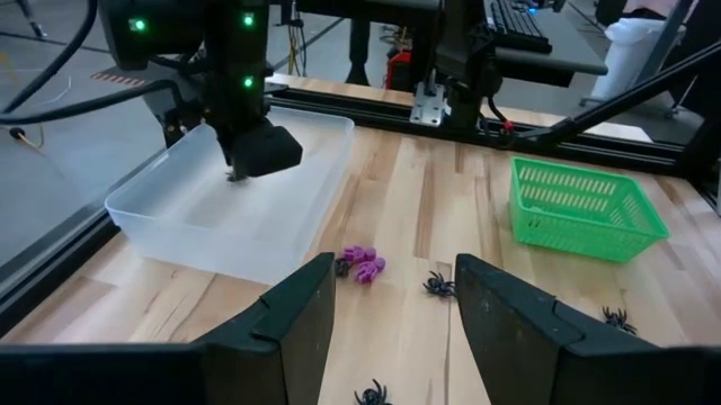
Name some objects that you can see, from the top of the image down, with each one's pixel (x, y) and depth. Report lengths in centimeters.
1. black keyboard: [512, 21]; 90.2 cm
2. white trash can: [633, 39]; 267.0 cm
3. clear plastic bin: [181, 208]; 42.2 cm
4. green plastic basket: [598, 214]; 47.1 cm
5. purple plastic toy: [355, 254]; 37.6 cm
6. purple plastic toy: [367, 271]; 36.0 cm
7. black plastic spider: [437, 286]; 36.1 cm

